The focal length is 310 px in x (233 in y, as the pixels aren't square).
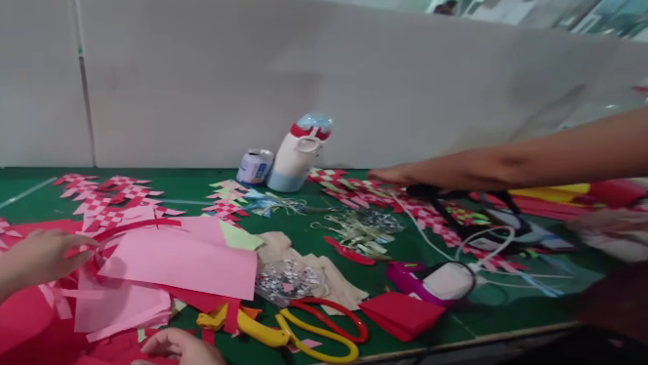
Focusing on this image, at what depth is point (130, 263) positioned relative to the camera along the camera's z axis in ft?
1.169

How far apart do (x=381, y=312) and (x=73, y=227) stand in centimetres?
47.9

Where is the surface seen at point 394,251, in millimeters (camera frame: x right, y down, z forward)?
(120, 164, 638)

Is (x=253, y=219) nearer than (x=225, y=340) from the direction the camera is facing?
No

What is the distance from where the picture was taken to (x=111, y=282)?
12.76 inches

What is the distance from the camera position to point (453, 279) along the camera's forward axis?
510 millimetres

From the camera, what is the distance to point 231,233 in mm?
511

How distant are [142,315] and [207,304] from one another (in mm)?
83

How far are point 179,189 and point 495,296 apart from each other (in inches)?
22.82

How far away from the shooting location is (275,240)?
542 millimetres

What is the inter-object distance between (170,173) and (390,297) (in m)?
0.514

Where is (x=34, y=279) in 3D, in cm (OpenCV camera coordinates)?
(-25.8, 11.3, 20.5)

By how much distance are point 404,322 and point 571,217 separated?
2.428ft

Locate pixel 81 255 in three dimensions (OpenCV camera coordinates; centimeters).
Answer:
(-26.6, 10.3, 28.3)

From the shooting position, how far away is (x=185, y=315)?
12.99 inches

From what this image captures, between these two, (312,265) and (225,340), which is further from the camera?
(312,265)

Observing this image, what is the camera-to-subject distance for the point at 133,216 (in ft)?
1.527

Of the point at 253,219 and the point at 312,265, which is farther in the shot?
the point at 253,219

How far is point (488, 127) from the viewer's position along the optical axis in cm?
104.8

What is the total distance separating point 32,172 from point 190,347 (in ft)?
1.992

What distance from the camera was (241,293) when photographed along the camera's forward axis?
0.373 metres
